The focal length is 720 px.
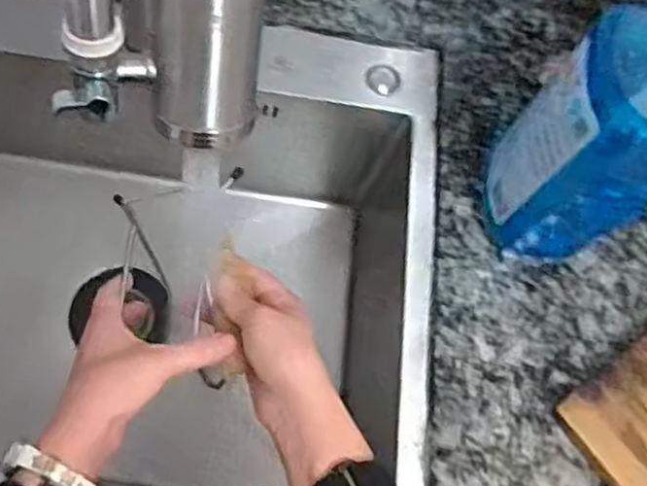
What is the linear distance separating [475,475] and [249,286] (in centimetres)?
22.4

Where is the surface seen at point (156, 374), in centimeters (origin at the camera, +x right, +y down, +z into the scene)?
(-10.6, 8.4, 45.1)

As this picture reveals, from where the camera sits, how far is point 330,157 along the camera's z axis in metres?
0.84

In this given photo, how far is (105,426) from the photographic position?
16.84 inches

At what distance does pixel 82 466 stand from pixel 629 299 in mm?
459

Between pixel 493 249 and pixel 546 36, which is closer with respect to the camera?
pixel 493 249

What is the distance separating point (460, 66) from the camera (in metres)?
0.70

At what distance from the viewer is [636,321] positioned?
0.62 meters

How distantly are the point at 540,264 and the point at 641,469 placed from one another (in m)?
0.17

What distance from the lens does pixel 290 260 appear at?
2.688 ft

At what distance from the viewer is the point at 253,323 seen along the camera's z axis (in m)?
0.46

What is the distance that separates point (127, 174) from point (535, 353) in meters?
0.47

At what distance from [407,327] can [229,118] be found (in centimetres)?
27.5

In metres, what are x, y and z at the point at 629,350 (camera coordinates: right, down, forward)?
(0.239, 0.085, 0.610)

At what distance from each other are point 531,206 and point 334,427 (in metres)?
0.24

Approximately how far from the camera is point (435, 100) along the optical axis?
67.8 cm

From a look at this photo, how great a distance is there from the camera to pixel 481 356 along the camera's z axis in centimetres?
59.8

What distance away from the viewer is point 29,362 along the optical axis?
30.26 inches

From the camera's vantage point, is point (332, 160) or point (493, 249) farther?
point (332, 160)

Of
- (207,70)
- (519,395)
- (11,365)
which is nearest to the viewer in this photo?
(207,70)

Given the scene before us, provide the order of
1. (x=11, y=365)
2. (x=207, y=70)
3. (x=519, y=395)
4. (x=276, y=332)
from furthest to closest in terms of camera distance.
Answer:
1. (x=11, y=365)
2. (x=519, y=395)
3. (x=276, y=332)
4. (x=207, y=70)

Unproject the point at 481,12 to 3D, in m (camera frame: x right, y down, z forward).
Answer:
(0.150, -0.223, 0.720)

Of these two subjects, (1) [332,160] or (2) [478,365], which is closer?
(2) [478,365]
